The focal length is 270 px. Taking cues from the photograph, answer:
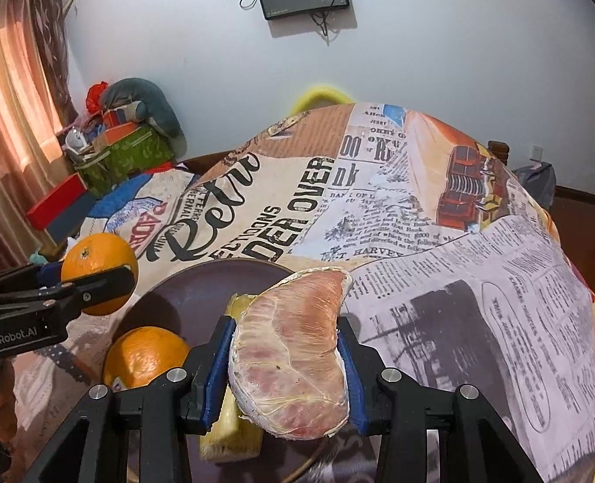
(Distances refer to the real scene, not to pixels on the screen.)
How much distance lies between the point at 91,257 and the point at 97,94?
197.1 cm

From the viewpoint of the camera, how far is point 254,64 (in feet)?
3.80

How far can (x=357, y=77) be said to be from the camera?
1115mm

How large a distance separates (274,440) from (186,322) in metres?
0.12

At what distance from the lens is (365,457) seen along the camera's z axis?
10.9 cm

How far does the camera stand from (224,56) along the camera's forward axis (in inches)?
45.01

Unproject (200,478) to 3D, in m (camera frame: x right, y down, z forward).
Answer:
(-0.056, 0.141, 0.105)

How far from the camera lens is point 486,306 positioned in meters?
0.17

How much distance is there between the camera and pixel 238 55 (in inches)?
44.56

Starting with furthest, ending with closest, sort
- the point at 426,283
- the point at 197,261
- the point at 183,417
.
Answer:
1. the point at 197,261
2. the point at 426,283
3. the point at 183,417

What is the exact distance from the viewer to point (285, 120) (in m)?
0.55

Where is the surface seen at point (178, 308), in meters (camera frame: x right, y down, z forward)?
(-0.101, 0.056, 0.208)

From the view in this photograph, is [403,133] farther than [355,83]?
No

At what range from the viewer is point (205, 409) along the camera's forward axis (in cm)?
6.2

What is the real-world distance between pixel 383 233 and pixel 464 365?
15.3 centimetres

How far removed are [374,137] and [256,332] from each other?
1.421 ft

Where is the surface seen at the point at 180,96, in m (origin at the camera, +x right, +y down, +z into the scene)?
(-0.676, -0.883, 1.329)

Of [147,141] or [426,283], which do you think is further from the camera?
[147,141]

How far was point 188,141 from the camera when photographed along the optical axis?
1534 mm

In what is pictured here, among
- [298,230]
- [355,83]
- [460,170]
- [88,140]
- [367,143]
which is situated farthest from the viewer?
[88,140]

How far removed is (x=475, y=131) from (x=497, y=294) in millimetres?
1375

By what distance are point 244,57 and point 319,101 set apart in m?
0.46

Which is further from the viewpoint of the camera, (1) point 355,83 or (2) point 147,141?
(2) point 147,141
